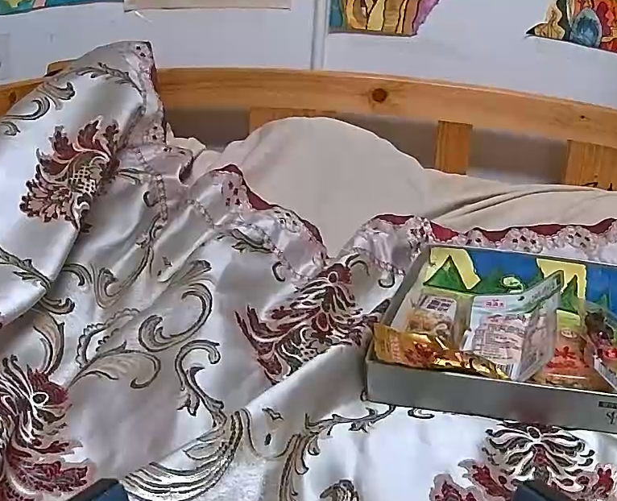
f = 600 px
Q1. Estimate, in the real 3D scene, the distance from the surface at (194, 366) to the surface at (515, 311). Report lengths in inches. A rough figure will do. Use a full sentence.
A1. As the crow flies, the surface at (194, 366) to the surface at (515, 311) is 12 inches.

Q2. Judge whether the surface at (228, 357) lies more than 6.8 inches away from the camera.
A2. yes

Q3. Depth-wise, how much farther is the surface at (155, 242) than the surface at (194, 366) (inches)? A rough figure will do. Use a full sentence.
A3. The offset in depth of the surface at (155, 242) relative to the surface at (194, 366) is 7 inches.

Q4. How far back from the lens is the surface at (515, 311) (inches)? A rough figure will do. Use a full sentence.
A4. Measured from the camera, the surface at (515, 311) is 21 inches away.

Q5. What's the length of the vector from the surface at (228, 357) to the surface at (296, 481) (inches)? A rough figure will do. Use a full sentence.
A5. The surface at (228, 357) and the surface at (296, 481) are 5 inches apart.

